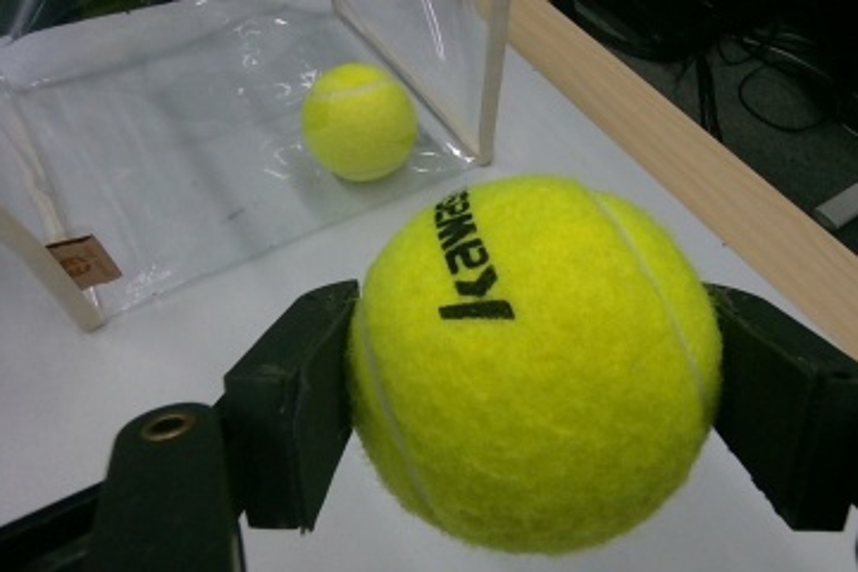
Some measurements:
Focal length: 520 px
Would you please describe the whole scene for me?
A dark two-fingered gripper is holding a fuzzy yellow tennis ball with black lettering over a white surface. Behind it, a clear plastic container lies open with another yellow tennis ball inside. A light wooden edge runs along the right, with dark cables on the floor beyond it.
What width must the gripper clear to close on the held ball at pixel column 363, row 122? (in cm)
6.6 centimeters
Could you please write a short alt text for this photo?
A dark gripper holds a yellow tennis ball near a clear container with another ball in it.
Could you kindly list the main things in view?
In view are two tennis balls, a dark gripper, a clear plastic container with a small brown tag, a white surface with a wooden edge, and some dark cables.
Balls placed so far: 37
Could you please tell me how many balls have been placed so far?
37 balls
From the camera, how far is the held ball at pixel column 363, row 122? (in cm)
28.1 centimeters
